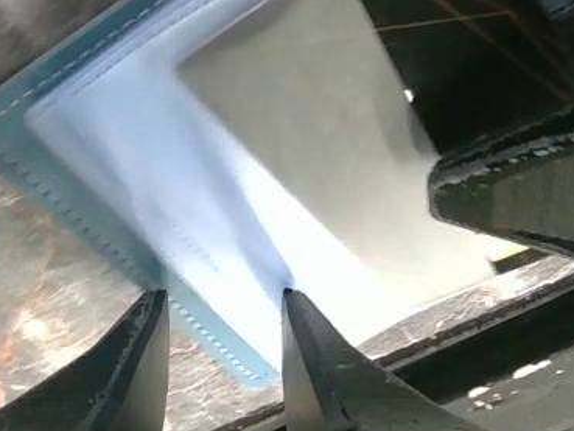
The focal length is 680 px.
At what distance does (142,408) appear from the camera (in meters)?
0.098

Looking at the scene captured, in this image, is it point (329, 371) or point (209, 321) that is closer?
point (329, 371)

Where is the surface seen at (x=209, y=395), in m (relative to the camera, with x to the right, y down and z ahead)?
(-0.022, 0.050, 0.185)

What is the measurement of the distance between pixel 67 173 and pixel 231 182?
3.2 centimetres

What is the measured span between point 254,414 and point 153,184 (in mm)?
94

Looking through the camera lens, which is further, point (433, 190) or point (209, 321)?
point (209, 321)

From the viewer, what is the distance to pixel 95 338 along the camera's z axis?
0.527 ft

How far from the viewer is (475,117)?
129 millimetres

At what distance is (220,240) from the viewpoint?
0.473ft

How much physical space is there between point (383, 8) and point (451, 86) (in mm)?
20

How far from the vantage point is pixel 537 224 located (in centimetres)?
11.2

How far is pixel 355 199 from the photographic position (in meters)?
0.140

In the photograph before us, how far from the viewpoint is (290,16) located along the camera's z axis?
0.372 ft

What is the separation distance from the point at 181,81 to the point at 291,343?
0.051 metres

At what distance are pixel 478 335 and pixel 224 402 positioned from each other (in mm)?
79

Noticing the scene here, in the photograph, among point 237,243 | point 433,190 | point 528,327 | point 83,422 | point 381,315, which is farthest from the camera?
point 528,327

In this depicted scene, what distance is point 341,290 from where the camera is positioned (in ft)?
0.522

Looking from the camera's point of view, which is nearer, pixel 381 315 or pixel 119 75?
pixel 119 75

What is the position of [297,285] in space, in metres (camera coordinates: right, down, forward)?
(0.002, 0.016, 0.156)

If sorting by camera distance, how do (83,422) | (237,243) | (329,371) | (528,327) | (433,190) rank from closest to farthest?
1. (83,422)
2. (329,371)
3. (433,190)
4. (237,243)
5. (528,327)

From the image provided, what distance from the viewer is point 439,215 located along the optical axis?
12.3 centimetres

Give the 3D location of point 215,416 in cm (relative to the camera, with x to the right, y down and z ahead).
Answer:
(-2.1, 5.8, 19.2)

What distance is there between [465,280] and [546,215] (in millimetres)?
57
